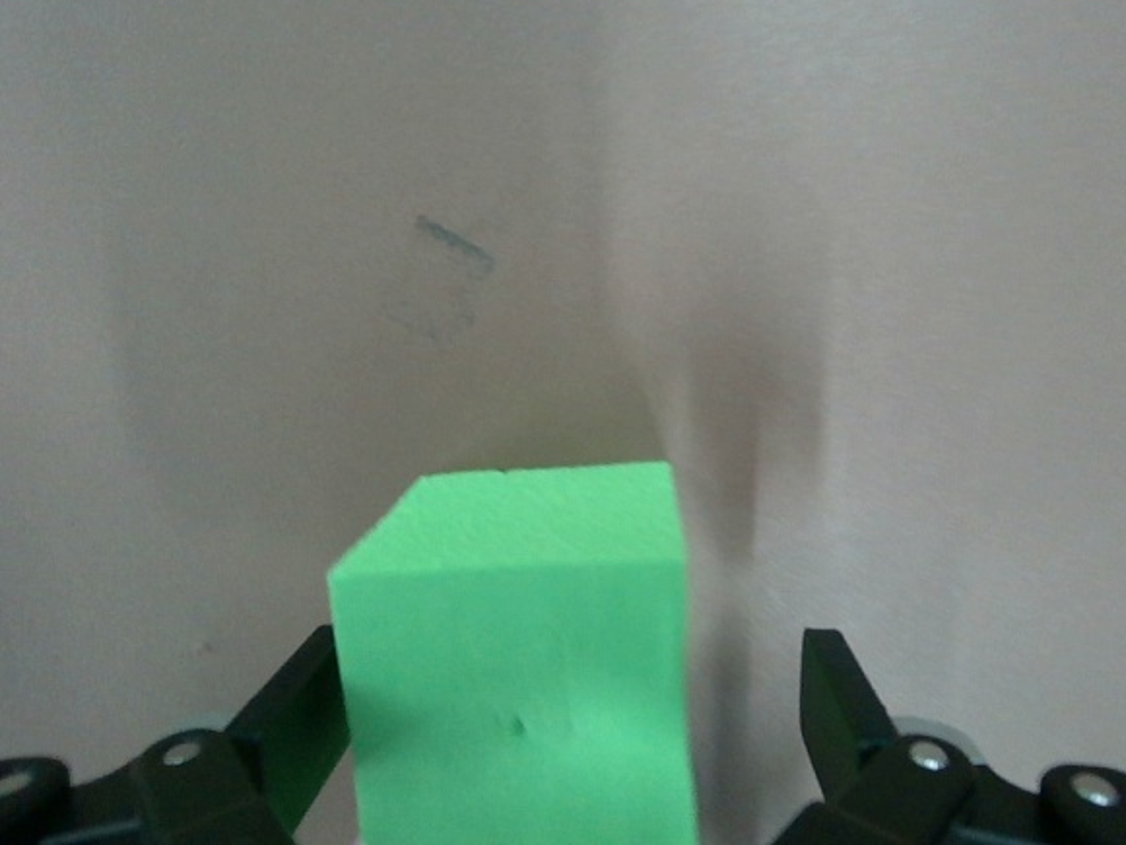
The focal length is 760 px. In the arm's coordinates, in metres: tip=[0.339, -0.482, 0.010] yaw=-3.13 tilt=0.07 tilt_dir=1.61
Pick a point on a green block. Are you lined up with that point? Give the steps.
Green block: at (515, 659)
Going straight down, the gripper lands at: (580, 671)
Offset right in the picture ≈ -0.008 m
Offset up in the picture ≈ 0.024 m
Picture right, in the arm's axes = (cos(yaw), sin(yaw)) = (cos(-3.13), sin(-3.13)) = (-1.000, -0.012)
Picture up, in the arm's axes = (-sin(yaw), cos(yaw)) = (0.012, -1.000)
Move = offset right × picture right + offset up × picture up = -0.008 × (-1.000, -0.012) + 0.024 × (0.012, -1.000) = (0.008, -0.024) m
Target = tip + move = (0.339, -0.482) + (0.008, -0.024) = (0.347, -0.506) m
Length of the move = √(0.008² + (-0.024)²) = 0.025 m
Lined up (within 0.02 m)? 0.025 ≥ 0.02, so no
